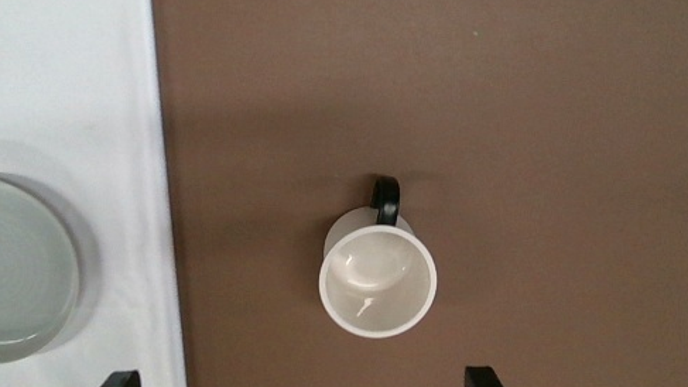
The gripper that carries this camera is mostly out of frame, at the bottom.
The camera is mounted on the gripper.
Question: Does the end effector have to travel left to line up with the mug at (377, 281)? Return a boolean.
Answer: false

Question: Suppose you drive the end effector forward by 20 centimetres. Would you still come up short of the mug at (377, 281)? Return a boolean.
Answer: true

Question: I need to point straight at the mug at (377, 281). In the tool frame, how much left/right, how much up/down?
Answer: right: 5.1 centimetres, down: 8.0 centimetres

